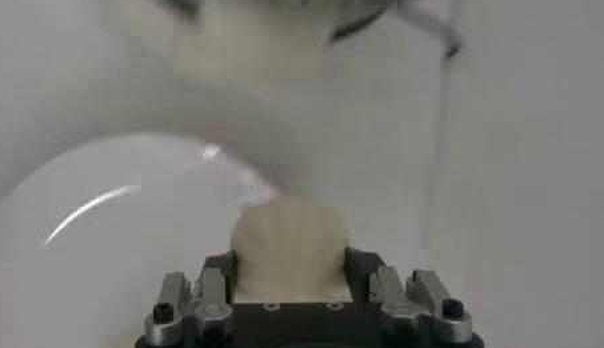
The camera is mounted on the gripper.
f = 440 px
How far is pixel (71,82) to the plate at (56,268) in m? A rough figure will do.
That's roughly 0.17 m.
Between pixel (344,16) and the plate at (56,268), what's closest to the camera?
Should be pixel (344,16).
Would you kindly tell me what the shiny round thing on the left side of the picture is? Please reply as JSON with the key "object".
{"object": "white plate"}
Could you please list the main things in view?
Gripper, beige object, shiny white round dish, blurry equipment, pale surface
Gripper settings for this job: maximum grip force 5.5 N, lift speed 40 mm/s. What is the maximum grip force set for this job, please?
5.5 N
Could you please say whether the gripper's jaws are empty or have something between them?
The gripper's jaws have a beige object between them.
